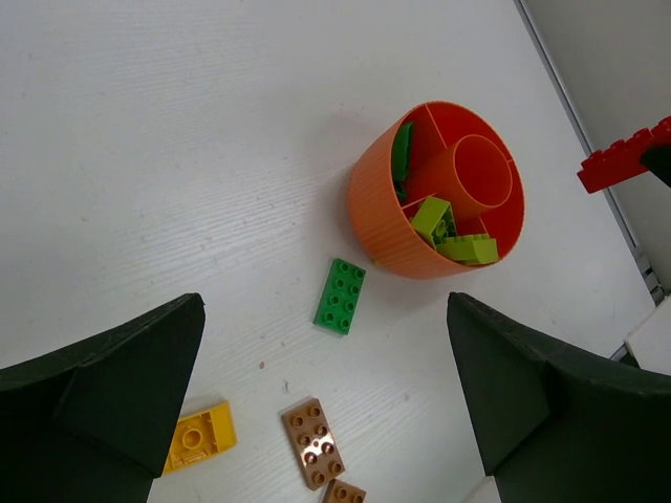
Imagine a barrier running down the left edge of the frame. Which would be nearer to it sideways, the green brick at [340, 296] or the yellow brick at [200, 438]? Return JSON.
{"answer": "the yellow brick"}

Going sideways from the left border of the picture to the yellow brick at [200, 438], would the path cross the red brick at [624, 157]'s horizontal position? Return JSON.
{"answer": "no"}

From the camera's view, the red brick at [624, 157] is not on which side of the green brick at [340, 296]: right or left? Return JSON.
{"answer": "left"}

